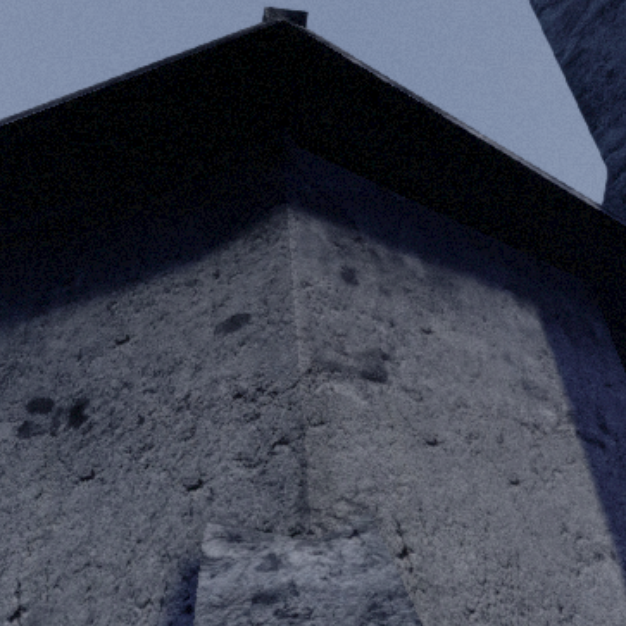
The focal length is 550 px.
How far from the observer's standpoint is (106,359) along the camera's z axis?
3015mm

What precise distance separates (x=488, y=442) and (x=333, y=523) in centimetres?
115

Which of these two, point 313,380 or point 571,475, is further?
point 571,475

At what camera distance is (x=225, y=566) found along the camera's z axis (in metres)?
1.94

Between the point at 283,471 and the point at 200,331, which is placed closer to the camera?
the point at 283,471

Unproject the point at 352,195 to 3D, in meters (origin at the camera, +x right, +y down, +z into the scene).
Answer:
(0.26, -0.69, 3.49)

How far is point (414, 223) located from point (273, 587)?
2552mm

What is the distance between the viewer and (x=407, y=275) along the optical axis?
3.34 meters

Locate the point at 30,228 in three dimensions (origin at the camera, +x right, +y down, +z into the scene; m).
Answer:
(-1.68, -0.47, 3.81)

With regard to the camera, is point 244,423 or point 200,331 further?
point 200,331

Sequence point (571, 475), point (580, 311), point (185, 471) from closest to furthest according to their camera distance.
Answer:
point (185, 471) → point (571, 475) → point (580, 311)

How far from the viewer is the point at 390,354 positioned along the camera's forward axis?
2872 millimetres

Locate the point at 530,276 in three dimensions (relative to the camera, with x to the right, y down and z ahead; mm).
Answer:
(1678, -276, 4129)

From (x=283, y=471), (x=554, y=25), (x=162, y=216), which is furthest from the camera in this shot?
(x=554, y=25)

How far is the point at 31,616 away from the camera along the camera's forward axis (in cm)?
236

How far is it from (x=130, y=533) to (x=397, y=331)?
63.7 inches

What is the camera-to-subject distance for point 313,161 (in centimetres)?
348

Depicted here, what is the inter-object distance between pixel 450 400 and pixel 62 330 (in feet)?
7.01

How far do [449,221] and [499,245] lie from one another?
0.50m

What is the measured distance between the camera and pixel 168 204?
3.51 m

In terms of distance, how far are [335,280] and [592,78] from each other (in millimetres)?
2979

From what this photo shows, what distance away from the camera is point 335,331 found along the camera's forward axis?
2768 millimetres

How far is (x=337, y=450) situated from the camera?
2.36 metres
